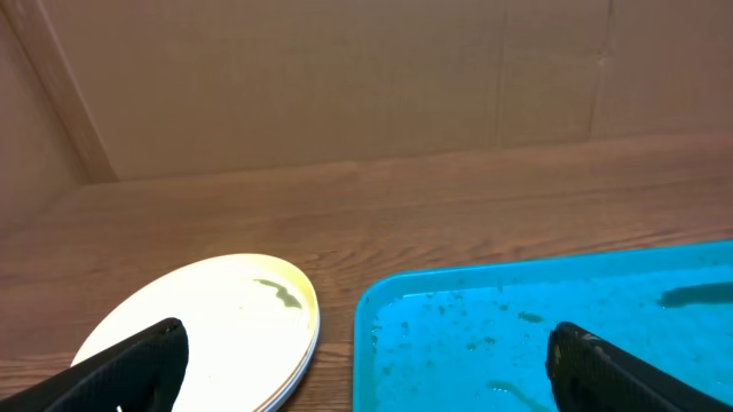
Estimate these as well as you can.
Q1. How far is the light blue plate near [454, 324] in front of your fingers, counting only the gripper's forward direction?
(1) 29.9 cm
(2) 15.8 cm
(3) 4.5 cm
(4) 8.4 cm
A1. 2

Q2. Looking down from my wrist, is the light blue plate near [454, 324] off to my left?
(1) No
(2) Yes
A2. 1

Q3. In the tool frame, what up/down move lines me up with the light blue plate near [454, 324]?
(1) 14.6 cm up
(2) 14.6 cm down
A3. 2

